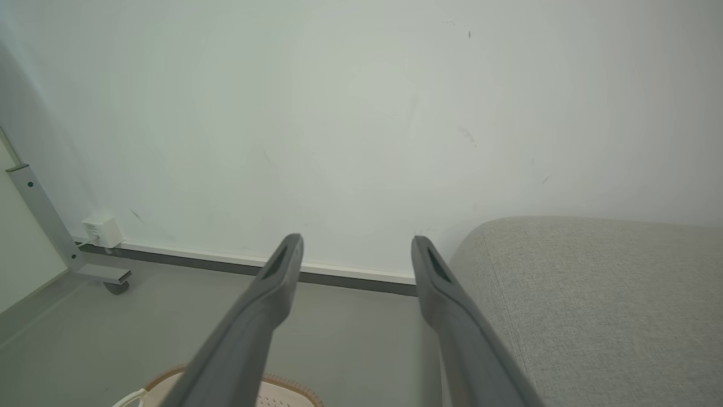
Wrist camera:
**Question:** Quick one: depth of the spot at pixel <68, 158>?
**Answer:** It's roughly 76 centimetres from the lens.

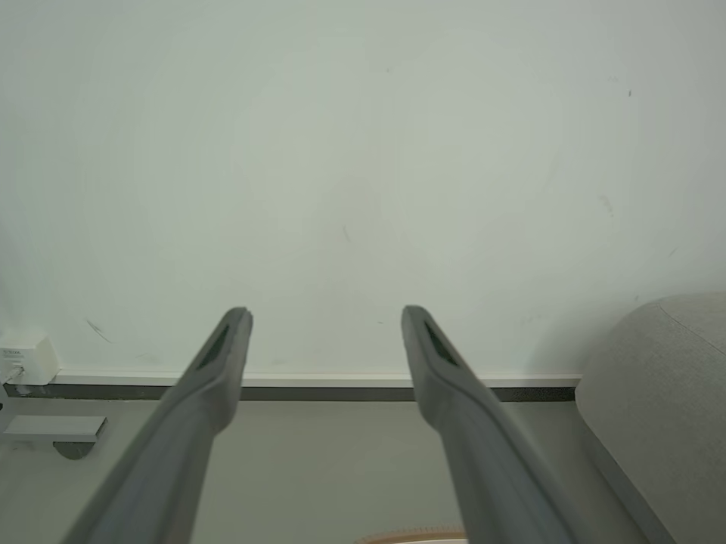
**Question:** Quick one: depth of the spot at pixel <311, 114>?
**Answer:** It's roughly 54 centimetres from the lens.

